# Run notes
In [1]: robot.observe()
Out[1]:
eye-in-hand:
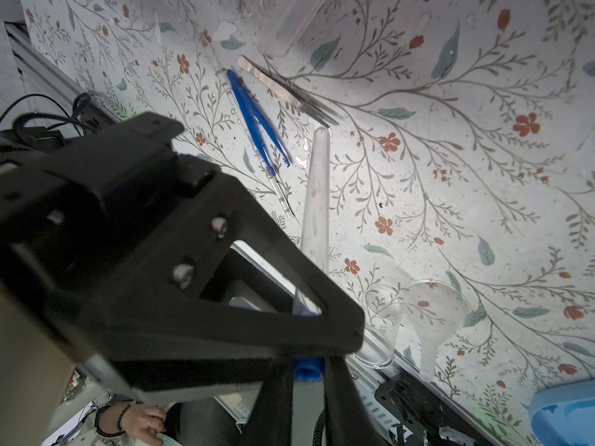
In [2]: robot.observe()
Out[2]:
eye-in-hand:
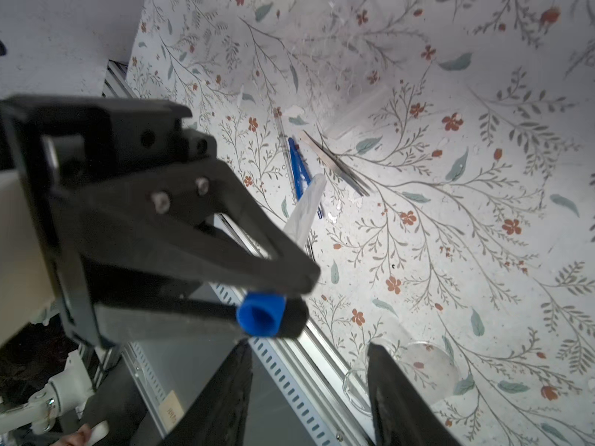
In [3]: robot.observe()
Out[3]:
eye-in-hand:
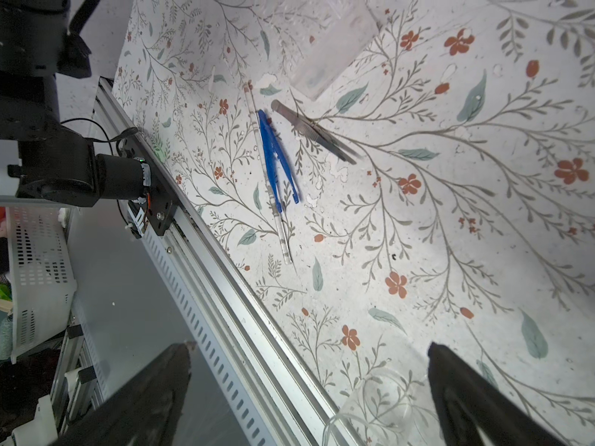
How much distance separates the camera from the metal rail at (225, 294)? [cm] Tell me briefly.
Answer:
About 31.8 centimetres from the camera.
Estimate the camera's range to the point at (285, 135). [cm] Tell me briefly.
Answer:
Depth: 25.9 centimetres.
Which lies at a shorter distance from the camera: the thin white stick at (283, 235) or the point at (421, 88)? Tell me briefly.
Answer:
The point at (421, 88) is the nearer one.
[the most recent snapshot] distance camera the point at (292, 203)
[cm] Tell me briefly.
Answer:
Somewhere near 25.5 centimetres.
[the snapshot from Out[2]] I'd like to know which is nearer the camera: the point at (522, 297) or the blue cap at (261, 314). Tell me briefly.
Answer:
The blue cap at (261, 314), by the look of it.
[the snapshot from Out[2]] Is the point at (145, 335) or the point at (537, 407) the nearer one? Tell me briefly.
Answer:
The point at (145, 335), I think.
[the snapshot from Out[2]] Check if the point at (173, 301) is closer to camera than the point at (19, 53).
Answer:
Yes
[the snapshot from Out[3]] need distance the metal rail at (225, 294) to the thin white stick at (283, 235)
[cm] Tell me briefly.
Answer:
11.9 centimetres
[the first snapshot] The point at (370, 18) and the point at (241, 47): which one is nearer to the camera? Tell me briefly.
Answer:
Should be the point at (370, 18).
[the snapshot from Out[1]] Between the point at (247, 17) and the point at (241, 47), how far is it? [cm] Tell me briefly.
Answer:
approx 2.4 centimetres
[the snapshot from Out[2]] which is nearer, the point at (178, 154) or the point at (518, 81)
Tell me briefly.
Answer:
Should be the point at (178, 154).
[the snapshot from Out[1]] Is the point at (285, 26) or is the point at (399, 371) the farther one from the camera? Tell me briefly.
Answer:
The more distant is the point at (399, 371).
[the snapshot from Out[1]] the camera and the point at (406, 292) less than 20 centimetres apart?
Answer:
No
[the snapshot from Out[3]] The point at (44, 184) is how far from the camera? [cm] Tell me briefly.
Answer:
The camera is 31.0 centimetres from the point at (44, 184).
